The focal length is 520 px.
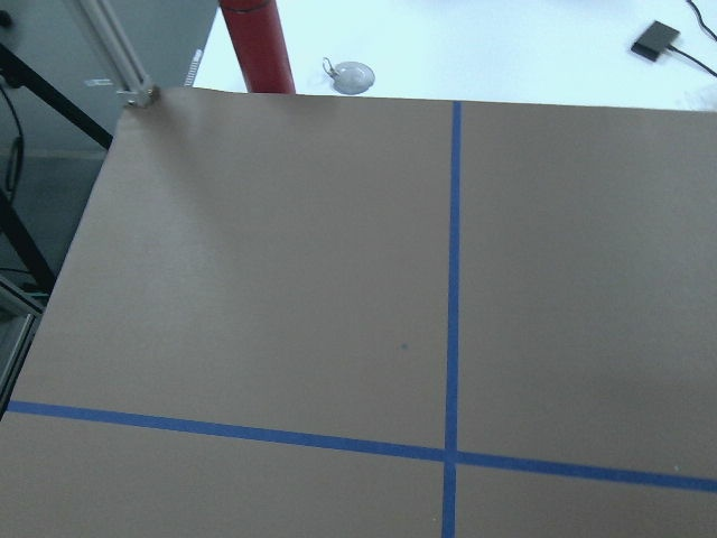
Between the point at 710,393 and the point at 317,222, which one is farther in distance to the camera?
the point at 317,222

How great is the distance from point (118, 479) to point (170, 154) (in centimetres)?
34.4

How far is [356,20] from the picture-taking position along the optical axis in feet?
2.672

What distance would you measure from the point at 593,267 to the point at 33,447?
1.759 feet

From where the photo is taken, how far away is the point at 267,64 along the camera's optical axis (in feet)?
1.970

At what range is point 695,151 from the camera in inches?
21.90

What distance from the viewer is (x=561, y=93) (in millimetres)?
723

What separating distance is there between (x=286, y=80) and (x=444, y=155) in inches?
8.64

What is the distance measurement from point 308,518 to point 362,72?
59.7cm

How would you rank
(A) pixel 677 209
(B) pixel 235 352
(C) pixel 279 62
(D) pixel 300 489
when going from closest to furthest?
1. (D) pixel 300 489
2. (B) pixel 235 352
3. (A) pixel 677 209
4. (C) pixel 279 62

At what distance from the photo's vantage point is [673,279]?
1.611ft

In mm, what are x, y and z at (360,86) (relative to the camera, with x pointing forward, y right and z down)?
(742, 2, -263)

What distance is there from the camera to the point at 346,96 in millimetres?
615

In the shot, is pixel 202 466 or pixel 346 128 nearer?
pixel 202 466

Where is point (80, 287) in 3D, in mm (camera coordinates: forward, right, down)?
(520, -279, 16)

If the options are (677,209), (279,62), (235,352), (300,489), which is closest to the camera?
(300,489)

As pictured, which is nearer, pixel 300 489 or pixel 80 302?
pixel 300 489

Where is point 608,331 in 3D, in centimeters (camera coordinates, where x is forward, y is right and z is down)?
(47.1, 22.7, 5.4)

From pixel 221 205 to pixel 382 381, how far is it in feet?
0.840

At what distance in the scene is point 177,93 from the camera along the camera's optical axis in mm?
629

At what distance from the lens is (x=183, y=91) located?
631 mm

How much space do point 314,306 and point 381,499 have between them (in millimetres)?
180

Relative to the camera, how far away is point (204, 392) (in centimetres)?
46.6
